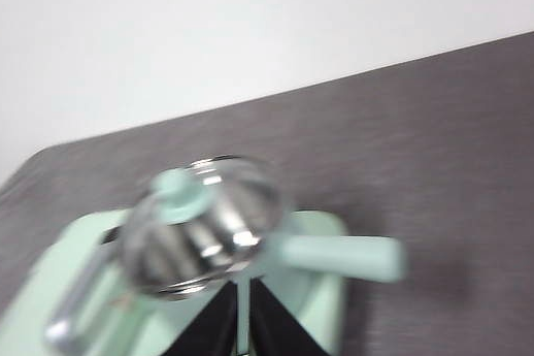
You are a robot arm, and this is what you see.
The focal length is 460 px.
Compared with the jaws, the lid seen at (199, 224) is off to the left.
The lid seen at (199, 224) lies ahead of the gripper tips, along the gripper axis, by 23.2 centimetres.
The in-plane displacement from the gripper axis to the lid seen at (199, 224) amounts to 3.4 centimetres left and 9.3 centimetres down.
